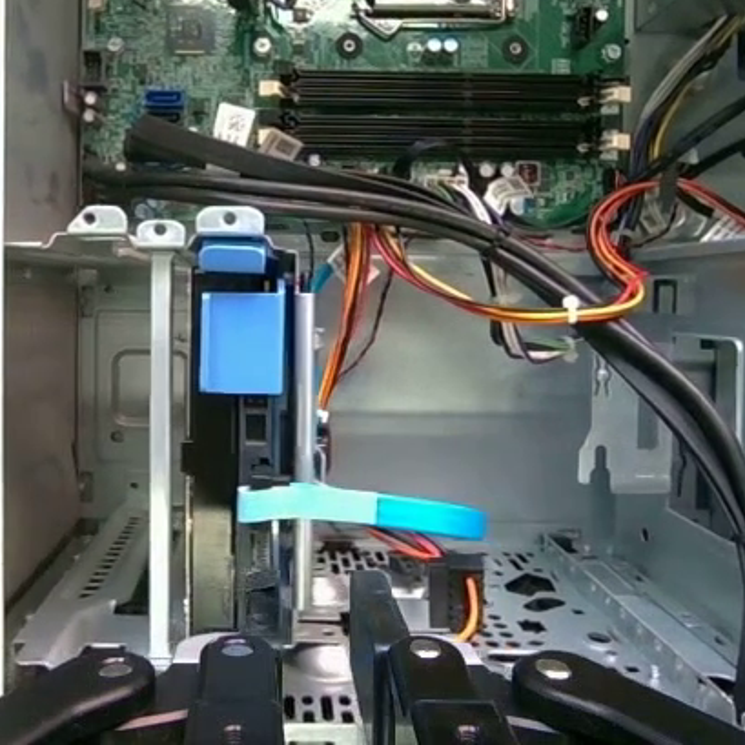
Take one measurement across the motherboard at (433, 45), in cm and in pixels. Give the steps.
Actual size ≈ 24.4 cm
Opposite edges: (83, 40), (624, 48)
Size in pixels = √((624 − 83)² + (48 − 40)²) = 541 px
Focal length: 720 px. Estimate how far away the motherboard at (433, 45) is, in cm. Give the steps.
Depth = focal length × actual size / size in pixels = 720 × 24.4 / 541 = 32.5 cm
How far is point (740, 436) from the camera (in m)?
0.240
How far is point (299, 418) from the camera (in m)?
0.198
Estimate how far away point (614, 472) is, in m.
0.285
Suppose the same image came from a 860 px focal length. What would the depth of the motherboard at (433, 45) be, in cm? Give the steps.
Depth = focal length × actual size / size in pixels = 860 × 24.4 / 541 = 38.8 cm
